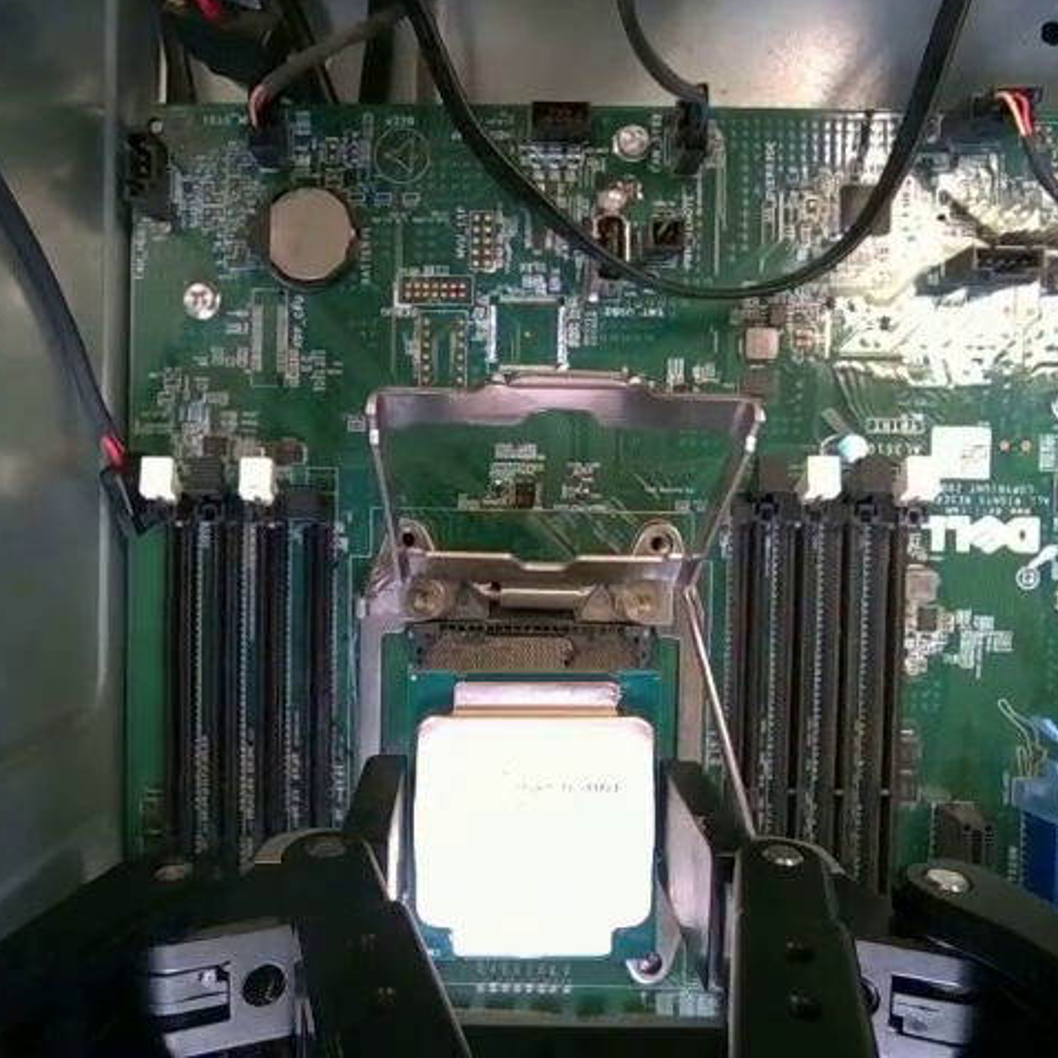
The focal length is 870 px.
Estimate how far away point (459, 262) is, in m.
0.194
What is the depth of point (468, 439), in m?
0.195
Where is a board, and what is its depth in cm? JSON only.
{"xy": [913, 361], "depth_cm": 19.2}
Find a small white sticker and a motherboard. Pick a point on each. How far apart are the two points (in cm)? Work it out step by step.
Small white sticker: pixel (961, 450), depth ≈ 19.2 cm
Motherboard: pixel (937, 587), depth ≈ 19.3 cm
Offset across the image ≈ 3.1 cm
Depth offset = 19.3 - 19.2 = 0.1 cm
Total distance = √(offset across the image² + depth offset²) = √(3.1² + 0.1²) = 3.1 cm
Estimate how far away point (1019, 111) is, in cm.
17.4
